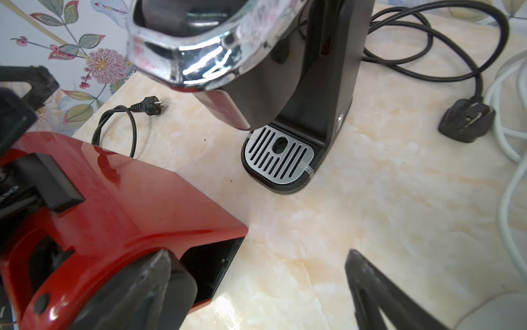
Operator: Camera-to-red machine @ (114, 205) range?
Robot: 132 mm.
Operator: Would you say the plug @ (467, 120) is less than 680 mm from the gripper's fingertips? True or false?
Robot: True.
Operator: Is the red machine @ (114, 205) leftward or rightward of the gripper?
Robot: Left.
